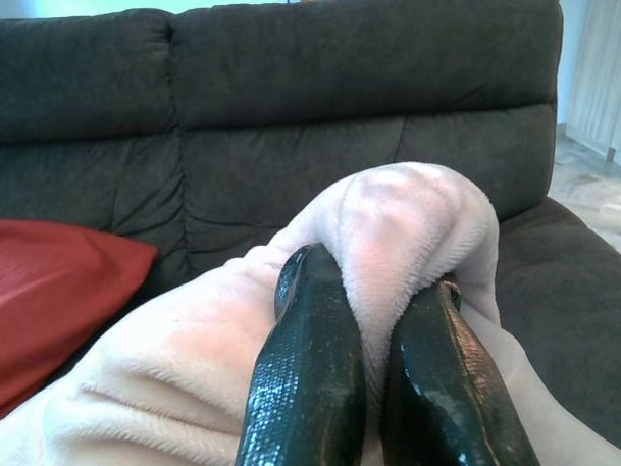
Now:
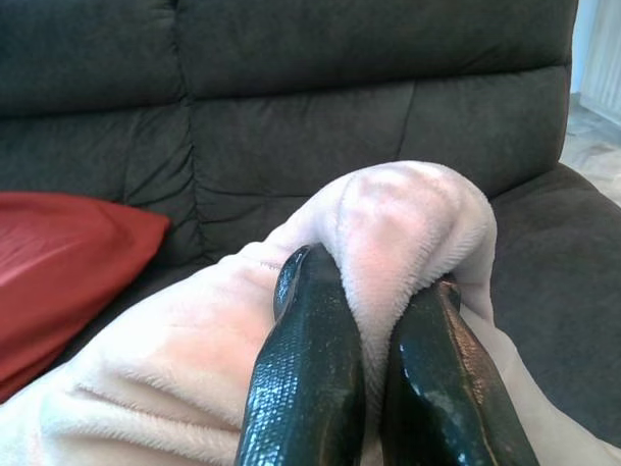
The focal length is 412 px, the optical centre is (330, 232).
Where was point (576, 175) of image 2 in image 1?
[564, 210]
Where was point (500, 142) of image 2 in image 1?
[489, 176]
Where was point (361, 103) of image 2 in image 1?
[352, 136]
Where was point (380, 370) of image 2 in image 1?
on the gripper
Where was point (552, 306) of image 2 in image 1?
[542, 345]
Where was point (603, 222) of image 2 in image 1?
[591, 259]
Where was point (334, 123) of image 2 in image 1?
[326, 156]
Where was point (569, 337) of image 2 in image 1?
[560, 378]
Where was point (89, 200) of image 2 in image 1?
[76, 228]
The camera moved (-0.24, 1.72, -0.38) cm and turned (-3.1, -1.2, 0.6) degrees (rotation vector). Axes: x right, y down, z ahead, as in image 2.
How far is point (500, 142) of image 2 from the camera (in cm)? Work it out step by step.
In image 1: (489, 176)
Lens distortion: small
Corrected for the turn = (489, 176) rotated by (3.1, 1.2, -0.6) degrees = (500, 151)
Disparity in y = 151 - 142 = 9 px, too small to triangulate
Estimated depth: about 71.8 cm
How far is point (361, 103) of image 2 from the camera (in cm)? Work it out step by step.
In image 1: (352, 136)
Lens distortion: small
Corrected for the turn = (352, 136) rotated by (3.1, 1.2, -0.6) degrees = (360, 112)
Disparity in y = 112 - 103 = 9 px, too small to triangulate
Estimated depth: about 73.5 cm
